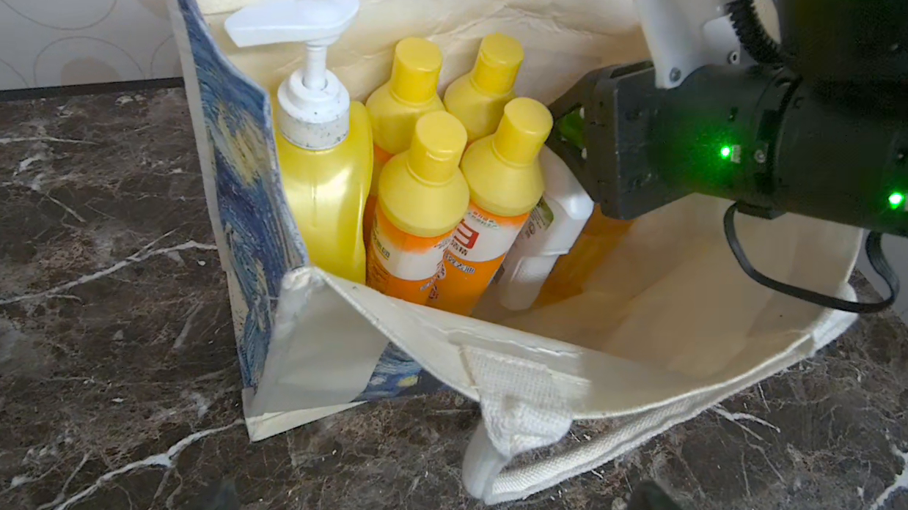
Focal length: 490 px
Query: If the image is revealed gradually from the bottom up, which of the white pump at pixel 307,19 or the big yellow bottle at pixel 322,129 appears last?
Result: The white pump
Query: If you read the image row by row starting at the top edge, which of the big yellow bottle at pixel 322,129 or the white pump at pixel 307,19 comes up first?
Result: The white pump
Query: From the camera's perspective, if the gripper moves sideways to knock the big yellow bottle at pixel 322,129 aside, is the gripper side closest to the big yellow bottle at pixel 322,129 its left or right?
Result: Left
